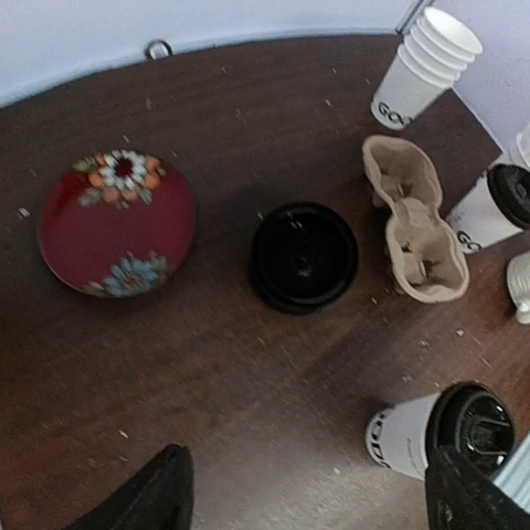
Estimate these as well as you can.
According to the wrist camera, the cup at (501, 207) sits relative to the claw's center line at 0.003 m up.
Aligning the TCP with the red floral plate at (116, 225) requires a shift to the left.
The straight-line distance between the gripper tips and the lid at (305, 251) is 0.236 m.
Relative to the camera, the red floral plate at (116, 225) sits at a depth of 0.321 m.
To reach the cup at (501, 207), the hand has to go right.
Only counting the approach direction, the cup at (501, 207) is forward of the fingertip plane by 0.311 m.
